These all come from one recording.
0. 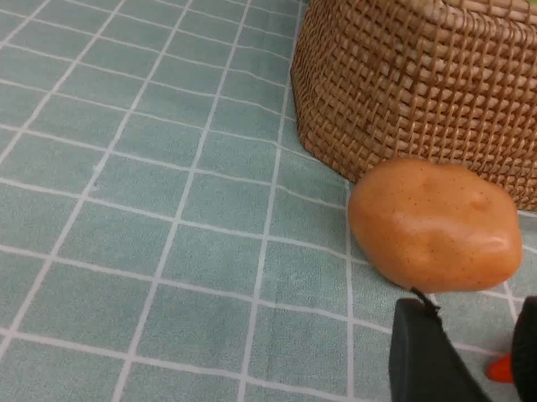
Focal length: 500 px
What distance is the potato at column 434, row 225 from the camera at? approximately 9.1 in
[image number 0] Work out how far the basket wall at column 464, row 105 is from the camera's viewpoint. approximately 10.9 in
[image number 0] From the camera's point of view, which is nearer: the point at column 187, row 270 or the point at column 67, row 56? the point at column 187, row 270
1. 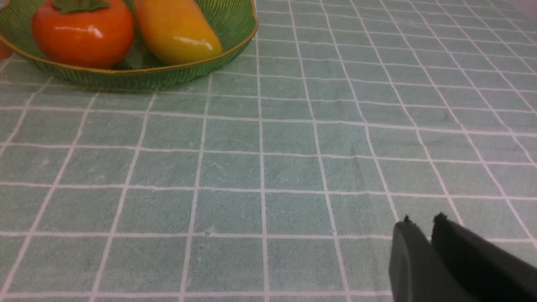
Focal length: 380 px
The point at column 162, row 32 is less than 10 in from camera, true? no
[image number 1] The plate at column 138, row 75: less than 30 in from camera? yes
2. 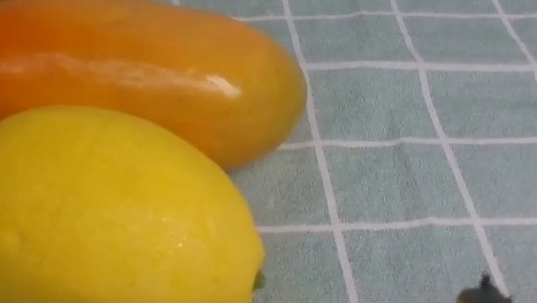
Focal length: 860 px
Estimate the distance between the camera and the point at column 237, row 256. approximately 8.5 in
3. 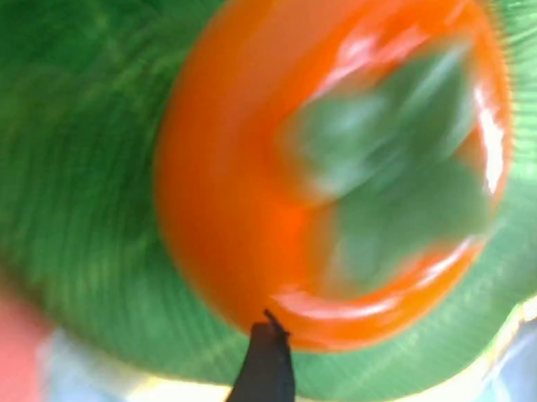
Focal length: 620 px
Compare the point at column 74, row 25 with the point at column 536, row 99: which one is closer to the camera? the point at column 74, row 25
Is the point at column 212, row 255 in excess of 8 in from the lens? no
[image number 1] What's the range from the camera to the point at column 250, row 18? approximately 16.2 in
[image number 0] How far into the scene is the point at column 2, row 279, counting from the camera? approximately 8.7 in
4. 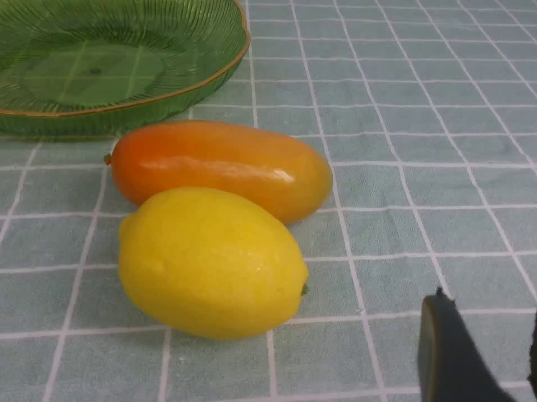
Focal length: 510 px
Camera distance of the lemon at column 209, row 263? approximately 8.0 in
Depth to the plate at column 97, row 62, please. approximately 17.0 in
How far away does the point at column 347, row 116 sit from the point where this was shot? approximately 15.3 in
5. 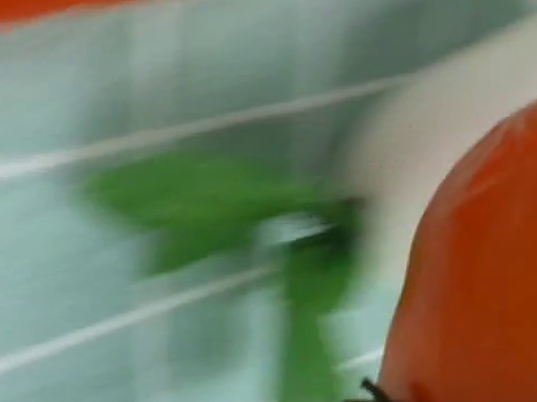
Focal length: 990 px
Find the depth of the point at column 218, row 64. approximately 8.8 in
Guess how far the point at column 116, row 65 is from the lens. approximately 8.0 in
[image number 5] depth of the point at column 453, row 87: approximately 10.2 in
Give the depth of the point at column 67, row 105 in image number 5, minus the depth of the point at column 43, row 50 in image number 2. -2.0 in
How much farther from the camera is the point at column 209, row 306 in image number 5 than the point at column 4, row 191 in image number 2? 1.5 in
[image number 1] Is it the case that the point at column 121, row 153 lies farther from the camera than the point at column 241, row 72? no
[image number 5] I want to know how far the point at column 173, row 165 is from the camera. approximately 8.5 in
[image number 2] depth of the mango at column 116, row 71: approximately 9.8 in
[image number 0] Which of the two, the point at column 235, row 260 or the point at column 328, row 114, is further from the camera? the point at column 328, row 114
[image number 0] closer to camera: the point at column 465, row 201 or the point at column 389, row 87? the point at column 465, row 201
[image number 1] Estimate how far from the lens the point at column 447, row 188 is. approximately 11.9 in
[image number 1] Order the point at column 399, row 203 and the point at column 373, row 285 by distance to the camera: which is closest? the point at column 373, row 285
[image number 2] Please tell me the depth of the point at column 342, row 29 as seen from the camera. approximately 14.4 in
